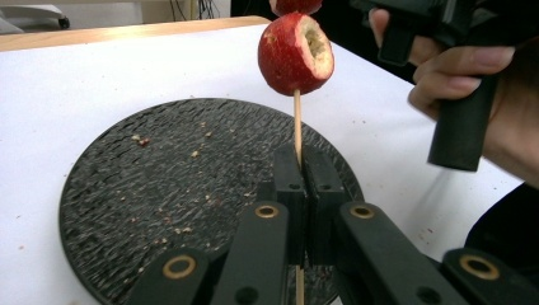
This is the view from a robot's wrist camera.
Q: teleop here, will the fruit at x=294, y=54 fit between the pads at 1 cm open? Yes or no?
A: no
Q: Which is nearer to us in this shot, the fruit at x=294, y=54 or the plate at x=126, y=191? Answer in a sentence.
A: Out of the fruit at x=294, y=54 and the plate at x=126, y=191, closest to the camera is the fruit.
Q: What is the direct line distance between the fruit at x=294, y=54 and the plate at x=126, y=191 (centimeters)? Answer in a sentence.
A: The 3D distance between the fruit at x=294, y=54 and the plate at x=126, y=191 comes to 15.5 cm.
